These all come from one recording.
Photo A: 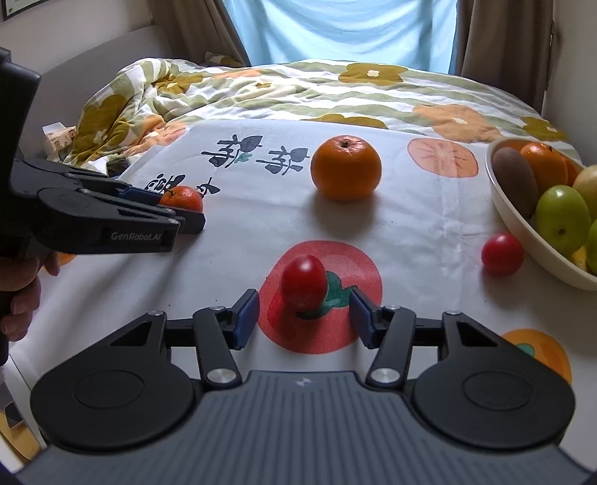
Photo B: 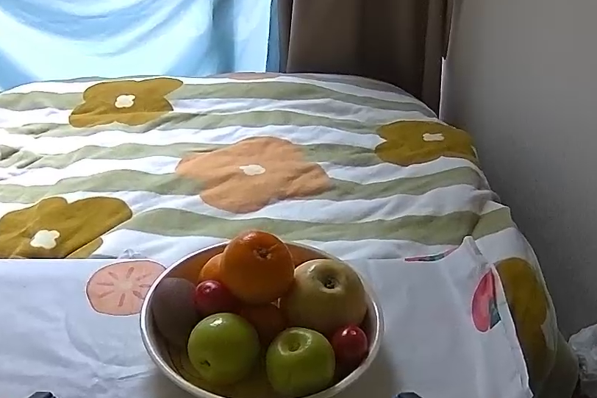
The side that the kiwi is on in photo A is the right.
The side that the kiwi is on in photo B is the left.
